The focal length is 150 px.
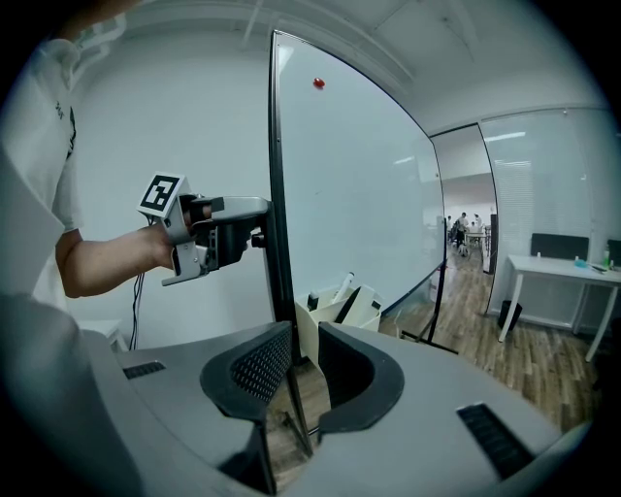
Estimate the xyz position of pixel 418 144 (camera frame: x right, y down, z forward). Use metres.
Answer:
(0.594, -0.564, 0.595)

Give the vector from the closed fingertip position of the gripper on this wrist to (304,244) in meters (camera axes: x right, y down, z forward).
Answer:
(-0.004, -0.059, 0.171)

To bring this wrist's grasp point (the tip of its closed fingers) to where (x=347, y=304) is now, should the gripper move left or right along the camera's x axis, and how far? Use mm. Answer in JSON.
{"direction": "right", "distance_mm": 73}

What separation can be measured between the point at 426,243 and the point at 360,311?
66.1 centimetres

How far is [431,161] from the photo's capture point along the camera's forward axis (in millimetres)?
710

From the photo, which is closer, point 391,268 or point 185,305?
point 391,268

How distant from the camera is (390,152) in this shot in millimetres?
428

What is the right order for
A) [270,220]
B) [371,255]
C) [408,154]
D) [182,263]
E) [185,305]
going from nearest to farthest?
[182,263]
[270,220]
[371,255]
[408,154]
[185,305]

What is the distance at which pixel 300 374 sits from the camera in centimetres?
103.1

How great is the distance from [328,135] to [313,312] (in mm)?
376

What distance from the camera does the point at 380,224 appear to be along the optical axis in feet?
1.314

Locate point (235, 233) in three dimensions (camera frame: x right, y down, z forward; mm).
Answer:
(-129, -23, 236)

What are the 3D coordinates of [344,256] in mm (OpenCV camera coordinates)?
(81, 23, 333)

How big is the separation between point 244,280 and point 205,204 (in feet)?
2.666

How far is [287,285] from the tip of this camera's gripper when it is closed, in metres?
0.161

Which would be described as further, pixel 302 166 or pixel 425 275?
pixel 425 275

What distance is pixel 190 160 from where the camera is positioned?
2.217 feet

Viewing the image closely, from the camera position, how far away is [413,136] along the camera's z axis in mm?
563

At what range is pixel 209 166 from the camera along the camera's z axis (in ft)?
2.419

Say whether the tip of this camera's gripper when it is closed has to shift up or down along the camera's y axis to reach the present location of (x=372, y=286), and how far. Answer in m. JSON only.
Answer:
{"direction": "down", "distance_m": 0.062}

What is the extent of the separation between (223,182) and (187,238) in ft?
2.699

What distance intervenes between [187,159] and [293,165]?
0.915 metres

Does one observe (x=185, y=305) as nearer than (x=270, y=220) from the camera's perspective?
No

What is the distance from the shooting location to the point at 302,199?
270mm

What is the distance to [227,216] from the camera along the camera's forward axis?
0.184m

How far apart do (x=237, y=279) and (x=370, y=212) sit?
33.37 inches

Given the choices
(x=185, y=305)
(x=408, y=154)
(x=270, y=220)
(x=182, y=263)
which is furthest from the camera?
(x=185, y=305)
